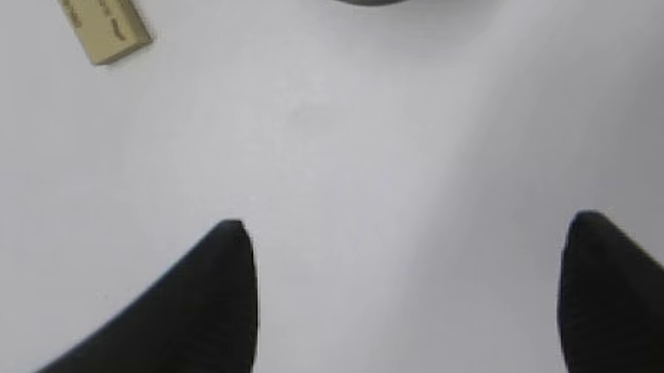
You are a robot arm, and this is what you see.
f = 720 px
Prompt: How much do the fingers need to go left or right to get in line with the eraser at (x=94, y=0), in cm? Answer in JSON. Count right as positive.
Response: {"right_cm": -11.1}

Prompt: Distance the end effector must still advance to draw even with the eraser at (x=94, y=0), in cm? Answer in JSON.
Response: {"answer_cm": 16.0}

